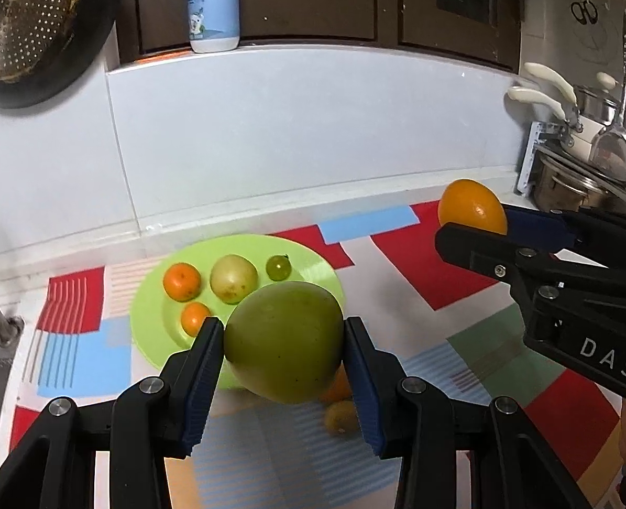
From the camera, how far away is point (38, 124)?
0.784 ft

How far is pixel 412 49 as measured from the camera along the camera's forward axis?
1.399 feet

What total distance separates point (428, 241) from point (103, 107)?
44.3 centimetres

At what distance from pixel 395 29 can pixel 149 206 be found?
17.61 inches

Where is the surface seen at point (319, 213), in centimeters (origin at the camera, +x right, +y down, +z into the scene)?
(0.9, -5.6, 43.8)

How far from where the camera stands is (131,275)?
1.143ft

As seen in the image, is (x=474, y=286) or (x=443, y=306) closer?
(x=443, y=306)

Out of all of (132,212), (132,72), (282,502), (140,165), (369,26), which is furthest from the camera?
(369,26)

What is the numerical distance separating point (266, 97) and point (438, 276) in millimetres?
297

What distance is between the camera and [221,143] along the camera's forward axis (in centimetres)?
35.0

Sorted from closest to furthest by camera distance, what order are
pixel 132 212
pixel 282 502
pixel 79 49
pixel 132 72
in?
pixel 282 502, pixel 79 49, pixel 132 72, pixel 132 212

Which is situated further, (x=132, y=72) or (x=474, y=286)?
(x=474, y=286)

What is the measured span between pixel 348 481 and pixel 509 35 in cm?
78.8

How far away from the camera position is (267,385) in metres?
0.101

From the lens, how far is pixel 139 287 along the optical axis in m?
0.315

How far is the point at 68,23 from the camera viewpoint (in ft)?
0.562

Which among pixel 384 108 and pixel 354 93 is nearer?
pixel 354 93

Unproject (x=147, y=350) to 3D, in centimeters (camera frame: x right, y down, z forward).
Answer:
(-14.6, 8.8, 25.2)

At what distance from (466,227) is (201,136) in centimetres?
30.9

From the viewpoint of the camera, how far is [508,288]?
35.8cm

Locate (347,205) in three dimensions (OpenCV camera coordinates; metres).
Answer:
(0.049, -0.069, 0.449)

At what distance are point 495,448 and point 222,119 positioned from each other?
371mm

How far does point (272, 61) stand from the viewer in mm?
314
